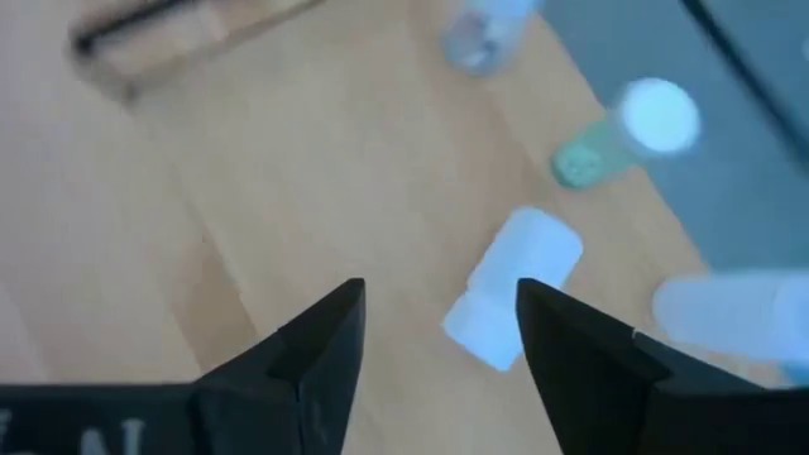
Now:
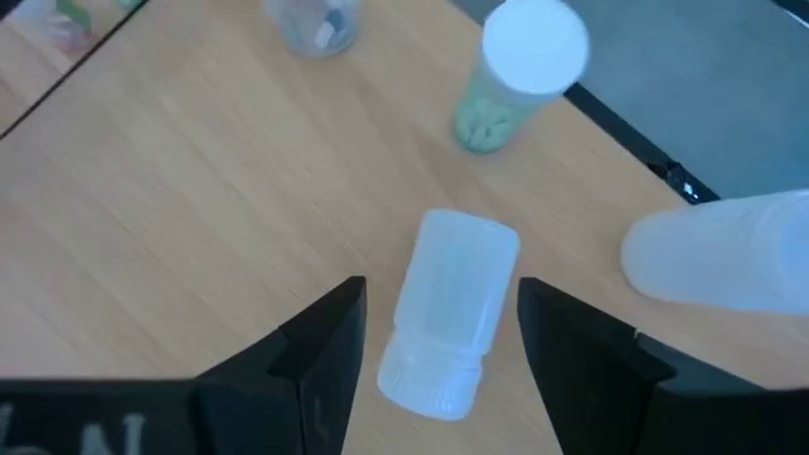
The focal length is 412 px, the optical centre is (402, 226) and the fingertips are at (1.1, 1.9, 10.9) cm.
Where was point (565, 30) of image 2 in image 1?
[680, 110]
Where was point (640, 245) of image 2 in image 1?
[672, 295]
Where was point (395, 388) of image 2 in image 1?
[458, 330]
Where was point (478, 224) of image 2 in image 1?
[555, 227]
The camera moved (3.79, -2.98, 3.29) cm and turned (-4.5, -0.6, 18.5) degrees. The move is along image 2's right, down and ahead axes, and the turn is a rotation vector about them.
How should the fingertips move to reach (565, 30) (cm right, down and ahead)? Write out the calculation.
Same point in image 1: (680, 110)
Lens distortion: small
With the camera's turn undone = (680, 110) rotated by (4.5, 0.6, -18.5) degrees = (637, -14)
Shift in x = 637 - 565 = 72 px
Pixels from centre = 637 - 402 = 235 px
Depth = (focal length * move right - pixels from centre * move ahead) / shift = (412 * 3.79 - 235 * 3.29) / 72 = (1561.48 - 773.15) / 72 = 788.33 / 72 = 10.9 cm
Right of the camera = (x - centre x) * depth / focal length = (565 - 402) * 10.9 / 412 = 4.3 cm
Down from the camera = (y - centre y) * depth / focal length = (30 - 226) * 10.9 / 412 = -5.2 cm
From the fingertips = (right, down, depth) - fingertips = (4.3, -5.2, 10.9) - (1.1, 1.9, 10.9) = (3.2, -7.1, 0.0) cm
Between the fingers? no
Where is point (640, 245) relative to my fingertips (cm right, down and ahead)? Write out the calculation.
Same point in image 1: (672, 295)
Lens distortion: small
With the camera's turn undone = (672, 295) rotated by (4.5, 0.6, -18.5) degrees = (681, 173)
Shift in y = 173 - 245 = -72 px
Pixels from centre = 173 - 226 = -53 px
Depth = (focal length * move down - pixels from centre * move ahead) / shift = (412 * (-2.98) - (-53) * 3.29) / (-72) = (-1227.76 - (-174.37)) / (-72) = -1053.39 / (-72) = 14.6 cm
Right of the camera = (x - centre x) * depth / focal length = (640 - 402) * 14.6 / 412 = 8.4 cm
Down from the camera = (y - centre y) * depth / focal length = (245 - 226) * 14.6 / 412 = 0.7 cm
From the fingertips = (right, down, depth) - fingertips = (8.4, 0.7, 14.6) - (1.1, 1.9, 10.9) = (7.3, -1.2, 3.7) cm
Between the fingers? no
